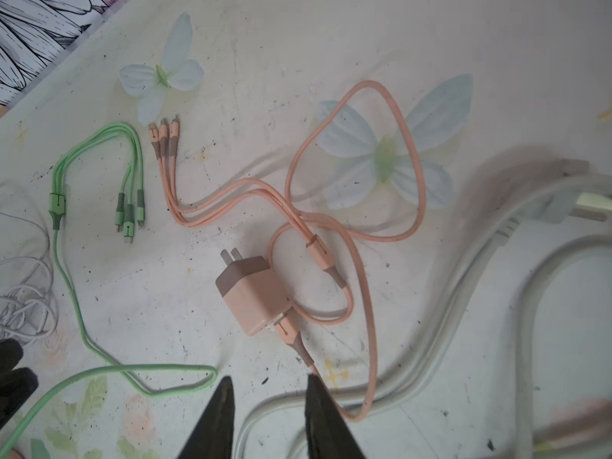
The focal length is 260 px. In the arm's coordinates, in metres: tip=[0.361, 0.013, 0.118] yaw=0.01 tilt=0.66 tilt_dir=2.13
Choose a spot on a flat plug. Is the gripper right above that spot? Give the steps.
Flat plug: pixel (564, 203)
Spot straight below the gripper: (323, 325)
Error right in the picture ≈ 0.127 m
Error up in the picture ≈ 0.073 m
Picture right, in the arm's axes = (cos(yaw), sin(yaw)) = (cos(0.01), sin(0.01)) = (1.000, 0.010)
Picture up, in the arm's axes = (-sin(yaw), cos(yaw)) = (-0.010, 1.000)
Move = error right × picture right + error up × picture up = 0.127 × (1.000, 0.010) + 0.073 × (-0.010, 1.000) = (0.126, 0.074) m
Target = tip + move = (0.361, 0.013) + (0.126, 0.074) = (0.487, 0.087) m
Distance to move = √(0.126² + 0.074²) = 0.146 m
Lined up (within 0.02 m)? 0.146 ≥ 0.02, so no
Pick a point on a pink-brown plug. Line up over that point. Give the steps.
Pink-brown plug: pixel (254, 297)
Spot straight below the gripper: (323, 325)
Error right in the picture ≈ -0.040 m
Error up in the picture ≈ 0.021 m
Picture right, in the arm's axes = (cos(yaw), sin(yaw)) = (cos(0.01), sin(0.01)) = (1.000, 0.010)
Picture up, in the arm's axes = (-sin(yaw), cos(yaw)) = (-0.010, 1.000)
Move = error right × picture right + error up × picture up = -0.040 × (1.000, 0.010) + 0.021 × (-0.010, 1.000) = (-0.040, 0.021) m
Target = tip + move = (0.361, 0.013) + (-0.040, 0.021) = (0.321, 0.034) m
Distance to move = √((-0.040)² + 0.021²) = 0.045 m
Lined up before moving (within 0.02 m)? 0.045 ≥ 0.02, so no
